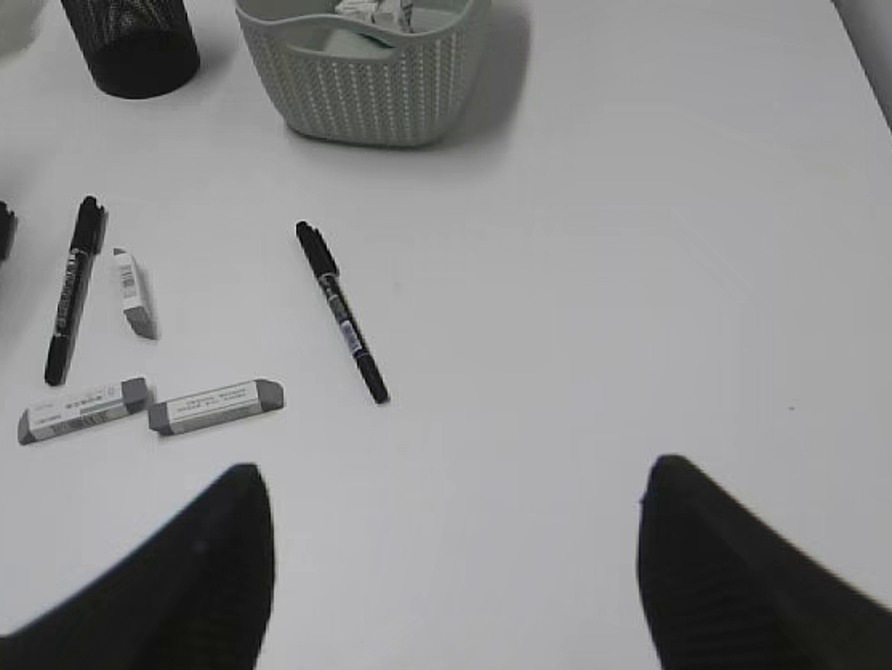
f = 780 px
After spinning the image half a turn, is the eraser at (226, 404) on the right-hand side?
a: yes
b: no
a
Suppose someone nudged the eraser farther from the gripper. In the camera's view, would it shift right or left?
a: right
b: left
b
